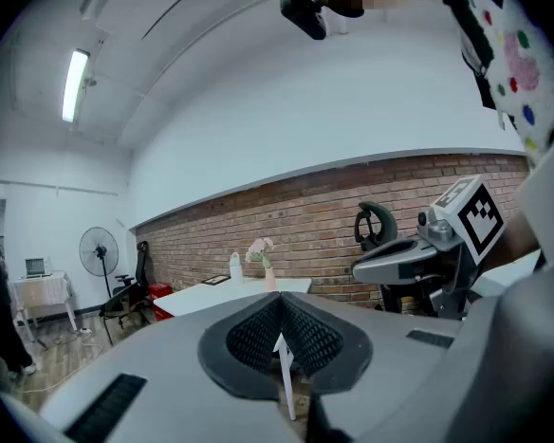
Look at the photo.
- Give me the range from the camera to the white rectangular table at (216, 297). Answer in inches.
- 28.6 in, roughly.
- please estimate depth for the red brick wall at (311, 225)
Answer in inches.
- About 35.7 in.
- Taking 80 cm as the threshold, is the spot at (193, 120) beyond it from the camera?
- Yes.
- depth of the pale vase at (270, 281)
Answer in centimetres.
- Somewhere near 77.8 cm.
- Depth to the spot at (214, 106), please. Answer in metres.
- Roughly 1.140 m from the viewpoint.
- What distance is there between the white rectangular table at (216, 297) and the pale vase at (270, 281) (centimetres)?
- Estimated: 32.6 cm.
